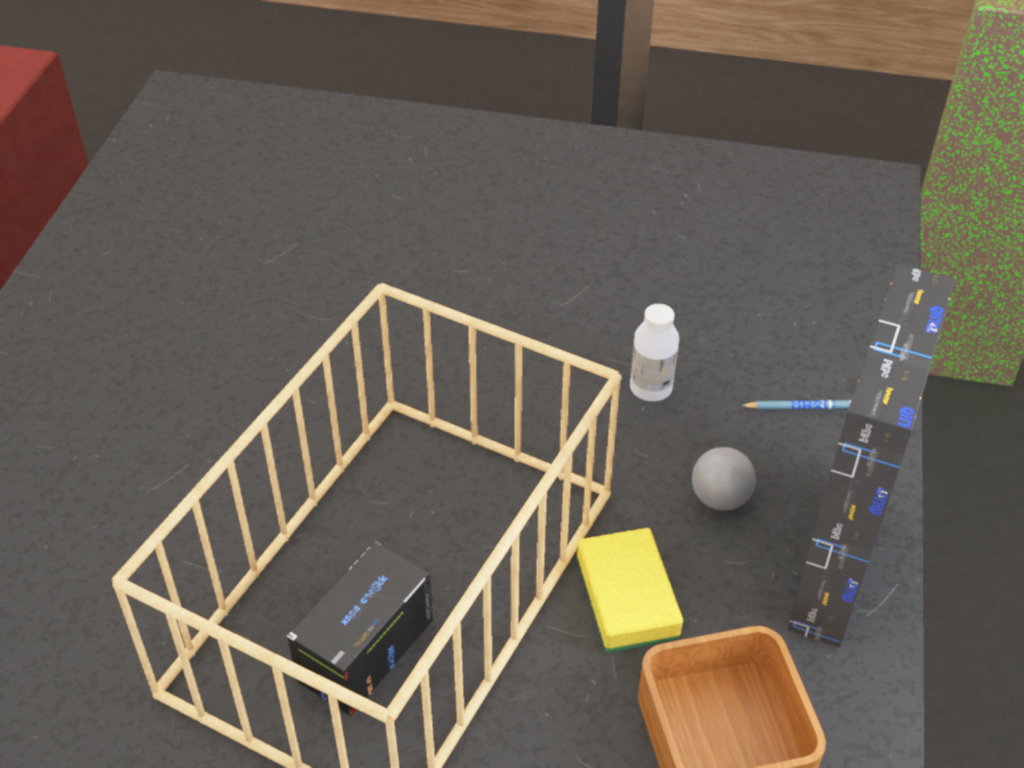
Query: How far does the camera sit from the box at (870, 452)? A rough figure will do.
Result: Around 1.1m
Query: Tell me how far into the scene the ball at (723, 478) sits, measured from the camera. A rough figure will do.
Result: Around 1.3m
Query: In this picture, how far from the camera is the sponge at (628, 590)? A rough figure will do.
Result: Around 1.3m
